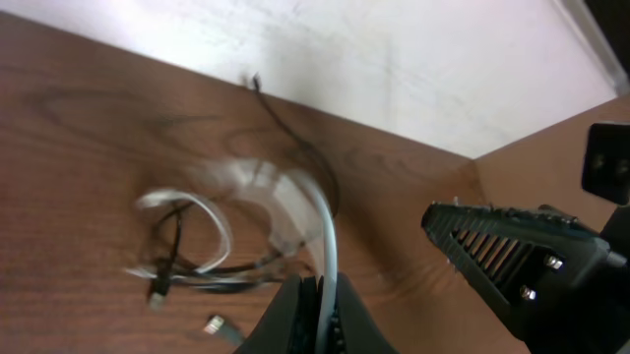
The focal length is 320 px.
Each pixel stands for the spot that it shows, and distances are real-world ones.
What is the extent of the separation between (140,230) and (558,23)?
2.124ft

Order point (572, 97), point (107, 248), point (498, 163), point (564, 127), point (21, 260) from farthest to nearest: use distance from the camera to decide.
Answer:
point (498, 163) → point (564, 127) → point (572, 97) → point (107, 248) → point (21, 260)

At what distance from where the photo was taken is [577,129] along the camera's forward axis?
774mm

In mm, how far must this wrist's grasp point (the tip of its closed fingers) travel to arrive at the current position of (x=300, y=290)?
14

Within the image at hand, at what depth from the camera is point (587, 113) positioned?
0.767 metres

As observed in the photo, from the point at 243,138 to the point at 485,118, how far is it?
572 mm

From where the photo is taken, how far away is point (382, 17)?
42.0 centimetres

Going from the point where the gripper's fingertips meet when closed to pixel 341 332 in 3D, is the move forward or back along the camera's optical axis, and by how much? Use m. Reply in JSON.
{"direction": "back", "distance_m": 0.033}

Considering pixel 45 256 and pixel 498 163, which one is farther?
pixel 498 163

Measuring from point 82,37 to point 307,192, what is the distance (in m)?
0.352

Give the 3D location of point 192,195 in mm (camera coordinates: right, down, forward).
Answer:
(-154, 22, 392)

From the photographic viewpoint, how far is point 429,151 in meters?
0.823

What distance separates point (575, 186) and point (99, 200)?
95.5cm

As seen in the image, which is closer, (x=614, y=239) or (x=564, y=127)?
(x=614, y=239)

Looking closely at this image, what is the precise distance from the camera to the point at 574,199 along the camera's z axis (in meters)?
0.765

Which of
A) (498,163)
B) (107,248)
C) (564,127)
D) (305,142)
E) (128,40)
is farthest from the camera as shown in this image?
(498,163)

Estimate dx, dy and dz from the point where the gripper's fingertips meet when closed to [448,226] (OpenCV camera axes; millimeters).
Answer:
(74, -6, 82)

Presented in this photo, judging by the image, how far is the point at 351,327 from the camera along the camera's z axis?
2.47 inches

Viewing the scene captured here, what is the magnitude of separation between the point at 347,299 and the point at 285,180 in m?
0.423

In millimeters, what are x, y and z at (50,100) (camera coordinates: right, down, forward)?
(-280, -80, 332)

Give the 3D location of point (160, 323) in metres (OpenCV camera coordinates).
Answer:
(-0.159, 0.148, 0.322)

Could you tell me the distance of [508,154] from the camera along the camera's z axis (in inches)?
35.22

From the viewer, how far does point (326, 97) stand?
0.572 m

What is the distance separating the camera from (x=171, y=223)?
364mm

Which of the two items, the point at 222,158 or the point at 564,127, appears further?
the point at 564,127

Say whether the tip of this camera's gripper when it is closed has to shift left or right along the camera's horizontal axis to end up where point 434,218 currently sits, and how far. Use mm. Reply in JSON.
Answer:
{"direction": "right", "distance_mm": 67}

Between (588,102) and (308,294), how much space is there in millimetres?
930
